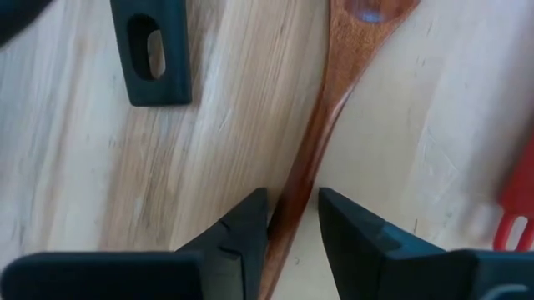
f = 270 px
Reading the photo row by row from the bottom, which of the black handle @ x=154, y=50 or the dark wooden spoon @ x=321, y=125 would you reach first? -> the dark wooden spoon
Which direction of camera yaw, right or left, would take the black handle @ x=154, y=50 farther from the middle of the image? -> right
Drawing a vertical divider line midway between the dark wooden spoon @ x=321, y=125 and the black handle @ x=154, y=50, which side of it is the dark wooden spoon @ x=321, y=125 on, right or left? -> right
